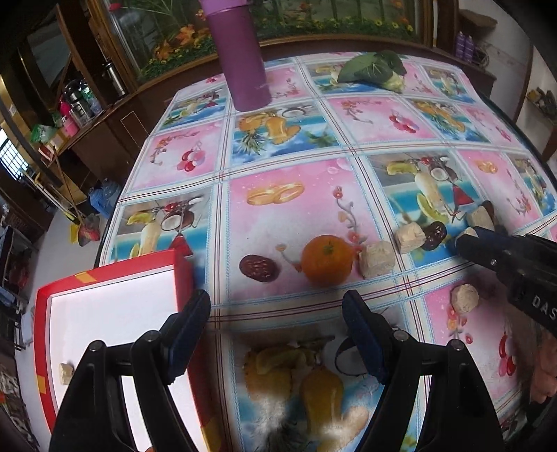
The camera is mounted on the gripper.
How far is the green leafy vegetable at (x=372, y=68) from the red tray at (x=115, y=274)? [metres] 0.473 m.
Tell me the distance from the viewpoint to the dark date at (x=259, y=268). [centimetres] 14.9 cm.
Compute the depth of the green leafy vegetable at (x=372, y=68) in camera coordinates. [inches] 10.4 in.
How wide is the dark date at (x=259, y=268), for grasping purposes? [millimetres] 18 mm.
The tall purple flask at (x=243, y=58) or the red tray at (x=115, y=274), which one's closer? The red tray.
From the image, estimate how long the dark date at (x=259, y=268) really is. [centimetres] 3.1 cm.
